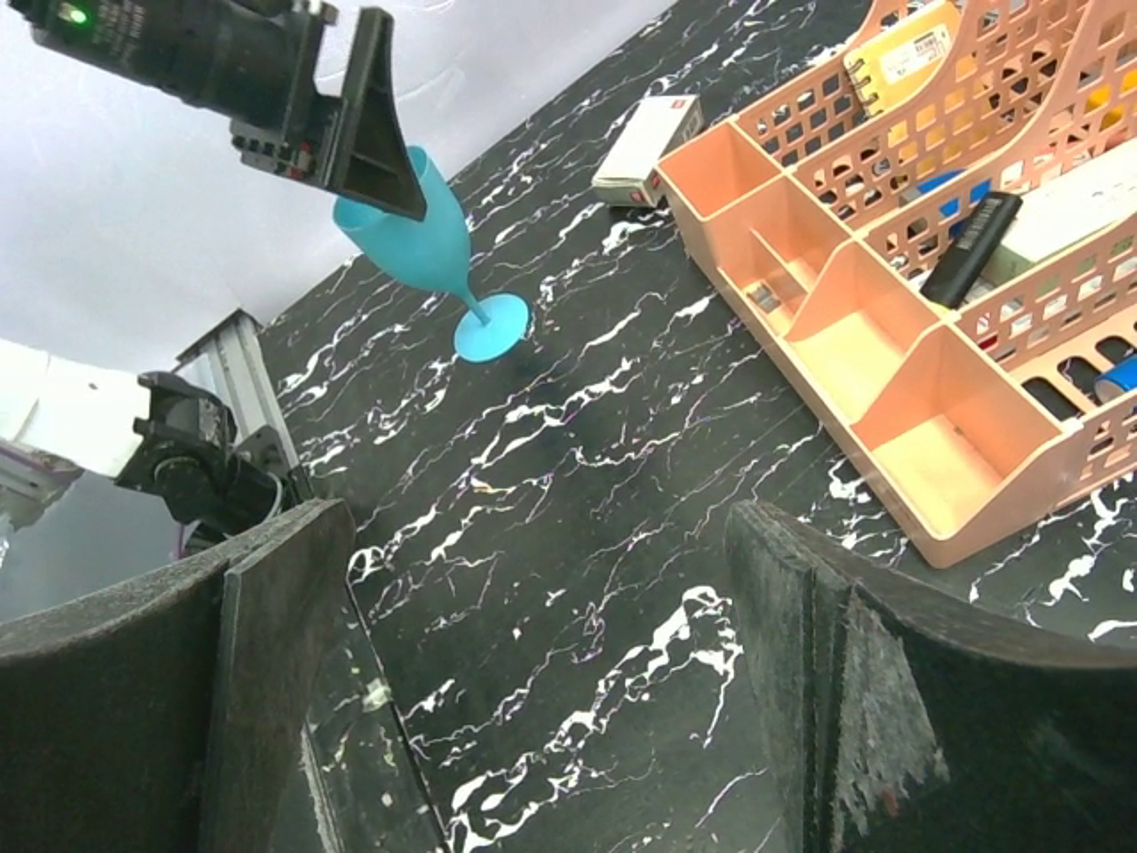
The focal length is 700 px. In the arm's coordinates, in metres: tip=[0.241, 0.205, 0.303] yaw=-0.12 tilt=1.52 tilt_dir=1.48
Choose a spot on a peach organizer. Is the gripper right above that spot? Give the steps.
Peach organizer: at (965, 413)
Going straight down, the gripper lands at: (765, 761)
Offset right in the image ≈ 0.145 m
Offset up in the image ≈ 0.159 m
Image right, in the arm's axes = (cos(yaw), sin(yaw)) = (cos(-0.12), sin(-0.12)) = (0.993, -0.120)
Image up, in the arm's axes = (-sin(yaw), cos(yaw)) = (0.120, 0.993)
Move = offset right · image right + offset up · image up = 0.145 · (0.993, -0.120) + 0.159 · (0.120, 0.993) = (0.163, 0.140) m
Goal = tip + move = (0.241, 0.205) + (0.163, 0.140) = (0.404, 0.345) m
Distance to move = √(0.163² + 0.140²) = 0.215 m
Lined up (within 0.02 m)? 0.215 ≥ 0.02, so no
